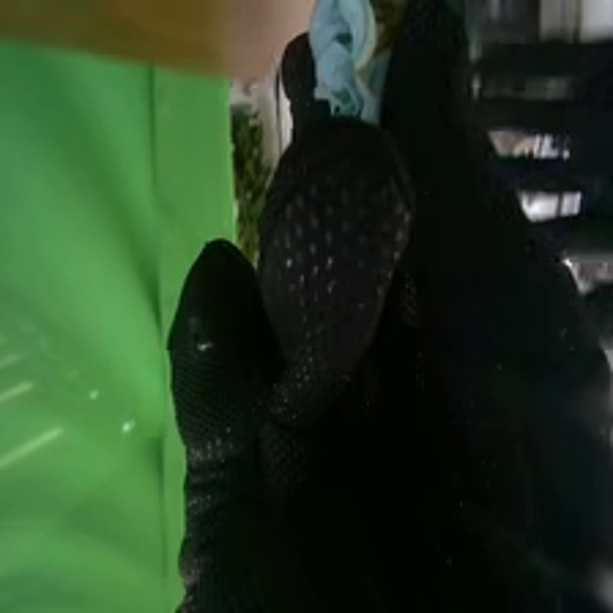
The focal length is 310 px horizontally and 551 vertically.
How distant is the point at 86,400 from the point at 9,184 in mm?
394

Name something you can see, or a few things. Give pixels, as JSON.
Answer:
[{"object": "pale-blue flower", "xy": [343, 47]}]

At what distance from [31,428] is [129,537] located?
1.235 feet

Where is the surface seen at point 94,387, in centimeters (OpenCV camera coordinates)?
(-69.3, 15.1, 98.8)

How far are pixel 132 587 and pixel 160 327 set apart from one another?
0.53 meters

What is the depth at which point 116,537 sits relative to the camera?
1051 mm

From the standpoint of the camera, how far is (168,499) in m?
1.18

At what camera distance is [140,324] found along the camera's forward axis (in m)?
1.09

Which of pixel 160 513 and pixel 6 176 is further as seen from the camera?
pixel 160 513

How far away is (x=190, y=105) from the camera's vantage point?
1228 millimetres

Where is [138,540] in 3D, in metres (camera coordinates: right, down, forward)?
(-0.618, 0.480, 1.107)

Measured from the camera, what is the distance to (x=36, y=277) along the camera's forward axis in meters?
0.86

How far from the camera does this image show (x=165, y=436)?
3.836ft

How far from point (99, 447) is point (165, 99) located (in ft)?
2.41

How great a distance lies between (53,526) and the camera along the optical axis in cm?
90.9

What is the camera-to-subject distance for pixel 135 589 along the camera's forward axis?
109.4 cm
